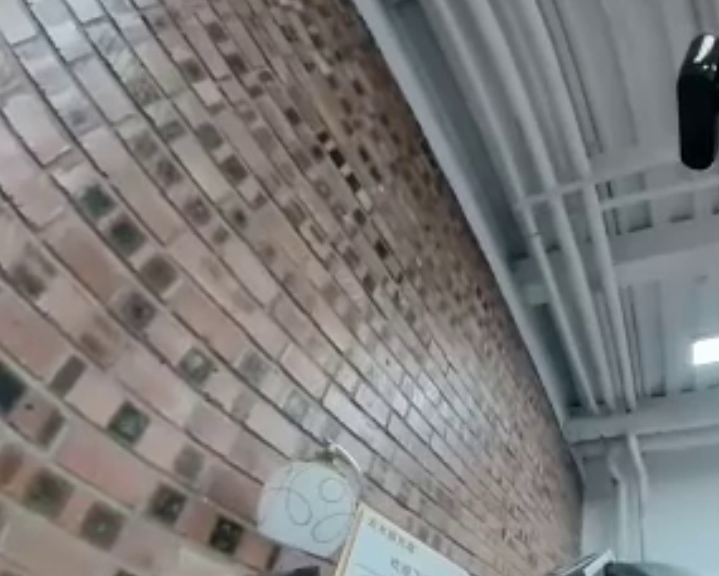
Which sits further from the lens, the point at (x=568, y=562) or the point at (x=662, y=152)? The point at (x=568, y=562)
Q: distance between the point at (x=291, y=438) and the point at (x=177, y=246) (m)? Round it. 0.3 m
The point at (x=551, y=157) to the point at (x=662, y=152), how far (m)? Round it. 0.5 m
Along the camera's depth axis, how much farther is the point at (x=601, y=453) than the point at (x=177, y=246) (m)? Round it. 1.7 m
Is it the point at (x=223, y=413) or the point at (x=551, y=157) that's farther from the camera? The point at (x=551, y=157)
